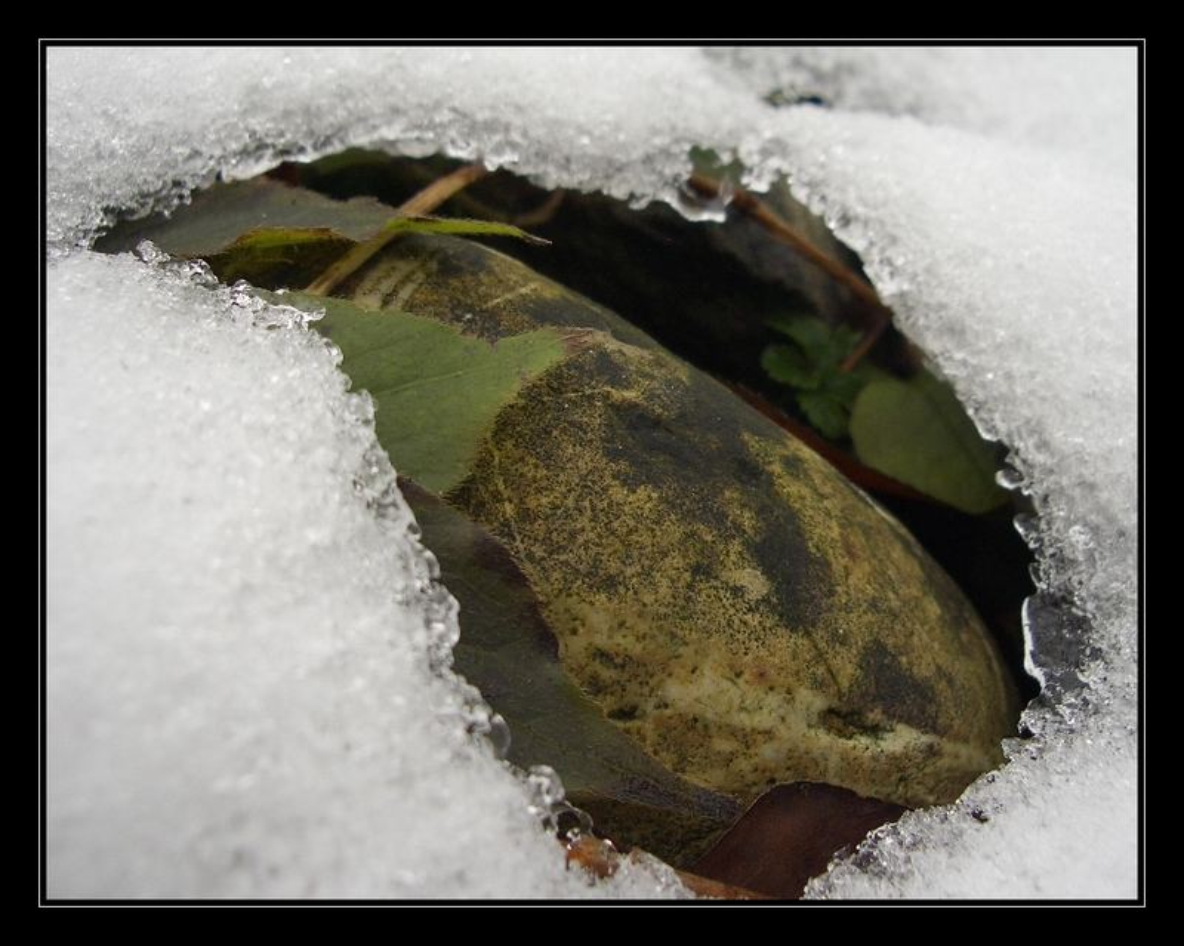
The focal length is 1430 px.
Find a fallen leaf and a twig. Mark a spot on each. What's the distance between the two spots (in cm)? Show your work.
Fallen leaf: pixel (554, 700), depth ~ 17.6 cm
Twig: pixel (807, 253), depth ~ 25.8 cm
Difference across the image ~ 8.1 cm
Depth difference = 25.8 - 17.6 = 8.2 cm
Total distance = sqrt(difference across the image**2 + depth difference**2) = sqrt(8.1**2 + 8.2**2) = 11.5 cm
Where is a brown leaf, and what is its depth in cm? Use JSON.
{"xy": [792, 837], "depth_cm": 18.9}
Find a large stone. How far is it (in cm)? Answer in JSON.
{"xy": [708, 557], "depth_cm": 19.0}
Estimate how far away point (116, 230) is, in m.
0.206
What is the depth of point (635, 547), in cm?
18.7
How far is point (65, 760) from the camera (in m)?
0.150
